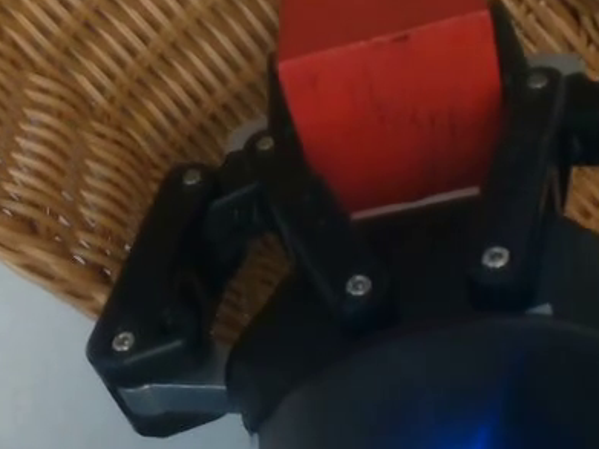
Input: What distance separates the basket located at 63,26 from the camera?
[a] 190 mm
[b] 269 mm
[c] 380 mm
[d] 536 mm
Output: b
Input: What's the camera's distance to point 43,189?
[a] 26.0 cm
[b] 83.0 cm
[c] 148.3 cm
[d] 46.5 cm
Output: a
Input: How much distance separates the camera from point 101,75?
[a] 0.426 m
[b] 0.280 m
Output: b
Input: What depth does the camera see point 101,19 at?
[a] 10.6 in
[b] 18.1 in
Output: a
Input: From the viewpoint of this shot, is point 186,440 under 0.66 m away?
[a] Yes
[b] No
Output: a
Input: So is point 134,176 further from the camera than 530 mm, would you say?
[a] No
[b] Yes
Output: a
